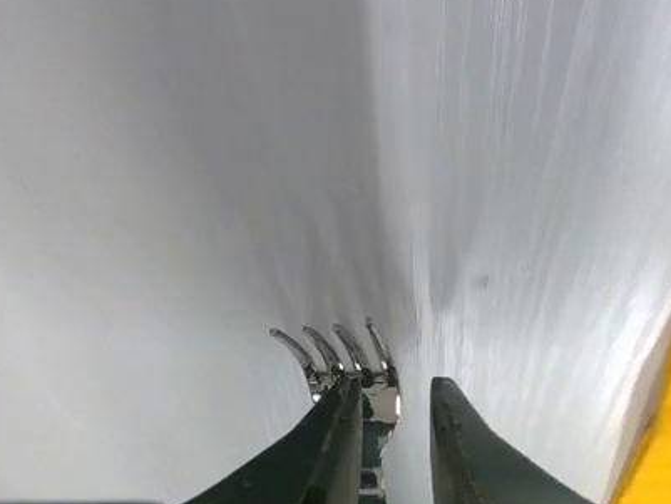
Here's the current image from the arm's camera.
<question>What distance separates the tines at (x=332, y=352) from the camera? [cm]</question>
<answer>16.9 cm from the camera.</answer>
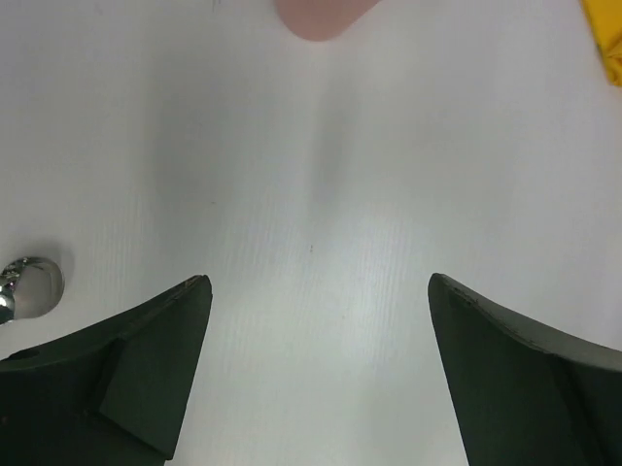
<question>What distance separates the yellow cloth at (x=607, y=39) from the camera? [cm]</question>
<answer>32.8 cm from the camera.</answer>
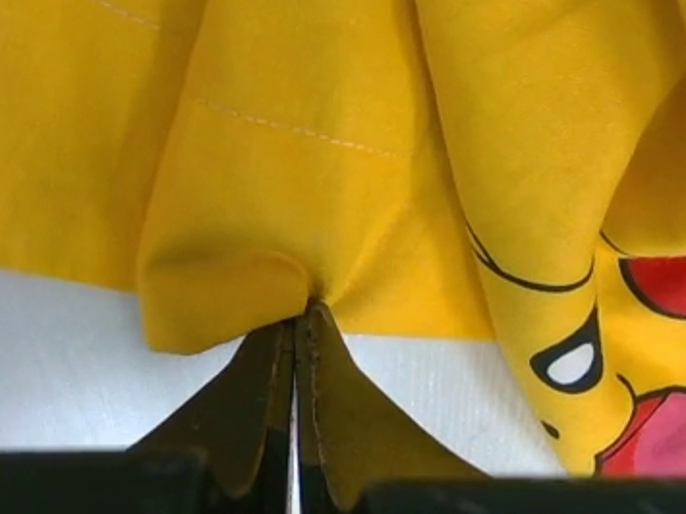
<question>What distance separates the mat at (x=437, y=47) from the camera? [cm]</question>
<answer>12.8 cm from the camera.</answer>
